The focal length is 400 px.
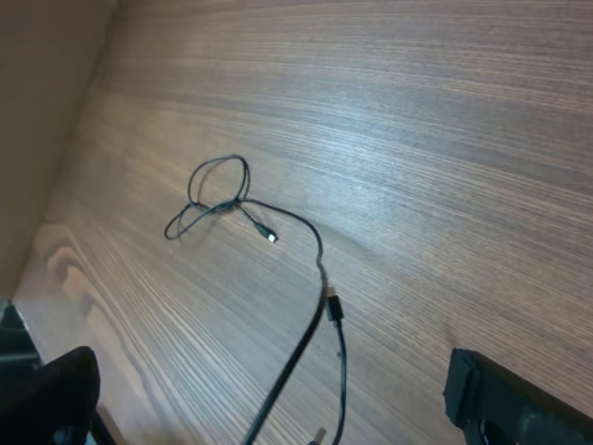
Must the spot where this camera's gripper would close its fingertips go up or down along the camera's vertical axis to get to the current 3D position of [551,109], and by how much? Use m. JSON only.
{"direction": "up", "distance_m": 0.118}

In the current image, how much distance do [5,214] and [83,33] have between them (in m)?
0.401

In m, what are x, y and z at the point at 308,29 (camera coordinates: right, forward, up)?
(0.013, 0.465, 0.225)

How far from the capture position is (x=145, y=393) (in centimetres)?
52.5

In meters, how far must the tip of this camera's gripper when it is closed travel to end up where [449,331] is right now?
0.257

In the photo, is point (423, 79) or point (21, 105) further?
point (21, 105)

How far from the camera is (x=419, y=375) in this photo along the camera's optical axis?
323 millimetres

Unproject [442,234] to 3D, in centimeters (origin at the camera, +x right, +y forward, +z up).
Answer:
(11.9, 33.2, -1.0)

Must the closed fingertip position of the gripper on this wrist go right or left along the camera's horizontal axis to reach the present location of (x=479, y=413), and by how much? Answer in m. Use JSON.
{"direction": "right", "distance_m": 0.043}

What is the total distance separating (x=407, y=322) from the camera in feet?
1.103

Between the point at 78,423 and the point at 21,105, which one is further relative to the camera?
the point at 21,105

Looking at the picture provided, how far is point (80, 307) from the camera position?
0.673 m

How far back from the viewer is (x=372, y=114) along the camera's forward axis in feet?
1.287

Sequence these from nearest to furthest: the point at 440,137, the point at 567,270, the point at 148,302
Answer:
the point at 567,270 < the point at 440,137 < the point at 148,302

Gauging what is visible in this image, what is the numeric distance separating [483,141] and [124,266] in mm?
524

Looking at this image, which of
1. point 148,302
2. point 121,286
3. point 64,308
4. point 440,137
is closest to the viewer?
point 440,137

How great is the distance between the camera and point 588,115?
28.7 centimetres

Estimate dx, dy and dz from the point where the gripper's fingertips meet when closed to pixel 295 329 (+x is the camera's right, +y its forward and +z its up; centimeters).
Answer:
(0.3, 30.6, -7.2)

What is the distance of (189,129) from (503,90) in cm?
40.5

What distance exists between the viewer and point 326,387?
0.369 metres

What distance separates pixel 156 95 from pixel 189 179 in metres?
0.194

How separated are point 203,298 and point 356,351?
0.704ft

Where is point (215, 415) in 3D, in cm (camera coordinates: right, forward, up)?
(-9.1, 44.4, -21.7)

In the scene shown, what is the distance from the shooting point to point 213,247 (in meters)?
0.495

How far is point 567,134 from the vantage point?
0.958ft

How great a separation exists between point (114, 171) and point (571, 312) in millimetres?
669

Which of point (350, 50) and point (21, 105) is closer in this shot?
point (350, 50)
